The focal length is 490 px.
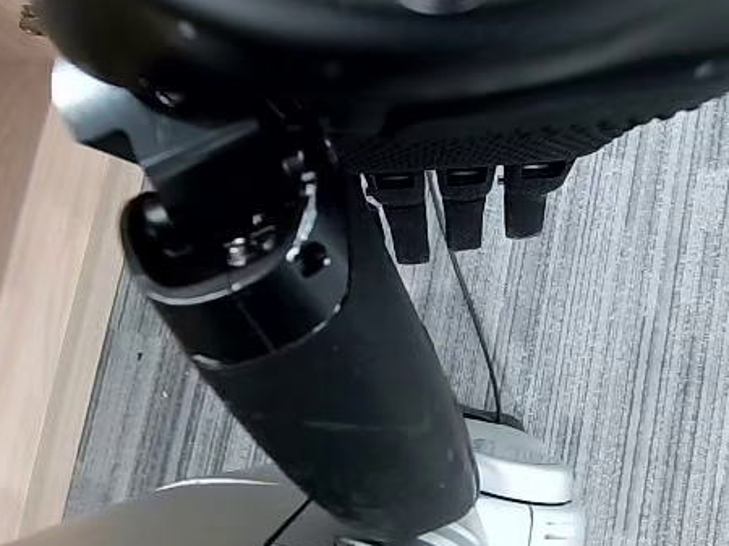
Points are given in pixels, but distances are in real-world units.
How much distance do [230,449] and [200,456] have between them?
1.72 inches

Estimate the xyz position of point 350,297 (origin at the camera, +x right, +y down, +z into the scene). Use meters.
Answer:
(-0.002, 0.004, 0.071)

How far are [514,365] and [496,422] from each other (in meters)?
0.070

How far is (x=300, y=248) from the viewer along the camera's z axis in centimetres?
6.3

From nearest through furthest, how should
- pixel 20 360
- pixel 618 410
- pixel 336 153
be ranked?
pixel 336 153
pixel 618 410
pixel 20 360

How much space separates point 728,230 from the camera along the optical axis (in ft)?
1.738

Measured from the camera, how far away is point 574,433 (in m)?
0.539

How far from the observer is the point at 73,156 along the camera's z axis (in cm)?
64.6

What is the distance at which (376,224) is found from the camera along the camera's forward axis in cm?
7.5

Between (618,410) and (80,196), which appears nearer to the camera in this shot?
(618,410)

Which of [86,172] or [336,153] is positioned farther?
[86,172]

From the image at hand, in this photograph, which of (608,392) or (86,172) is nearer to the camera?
(608,392)

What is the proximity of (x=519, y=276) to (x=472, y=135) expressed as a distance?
55.2 cm

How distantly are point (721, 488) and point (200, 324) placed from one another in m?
0.632

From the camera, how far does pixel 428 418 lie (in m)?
0.093

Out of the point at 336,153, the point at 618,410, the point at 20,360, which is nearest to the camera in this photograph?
the point at 336,153

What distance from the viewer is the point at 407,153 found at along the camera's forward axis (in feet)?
0.211

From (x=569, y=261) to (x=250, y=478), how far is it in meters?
0.507

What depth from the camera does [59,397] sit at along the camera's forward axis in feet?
2.055

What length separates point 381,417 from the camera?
8.5cm

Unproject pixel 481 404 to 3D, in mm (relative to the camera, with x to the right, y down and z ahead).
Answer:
(141, 157, 571)

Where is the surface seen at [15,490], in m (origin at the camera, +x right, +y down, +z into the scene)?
(-0.410, 0.258, 0.607)

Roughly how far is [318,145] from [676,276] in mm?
598
